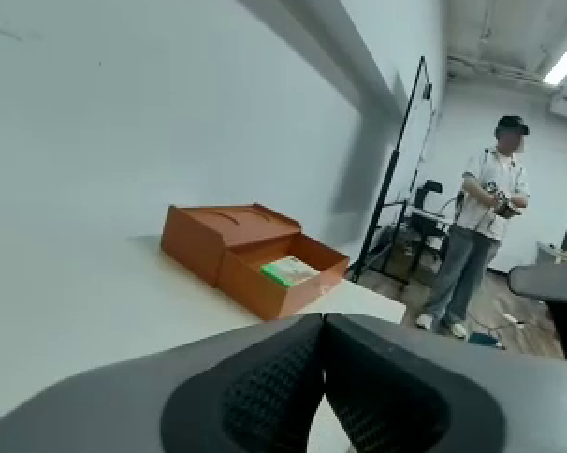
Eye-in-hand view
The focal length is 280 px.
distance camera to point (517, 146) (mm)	1497
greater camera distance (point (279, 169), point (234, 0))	point (279, 169)
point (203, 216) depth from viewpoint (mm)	517
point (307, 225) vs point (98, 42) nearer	point (98, 42)
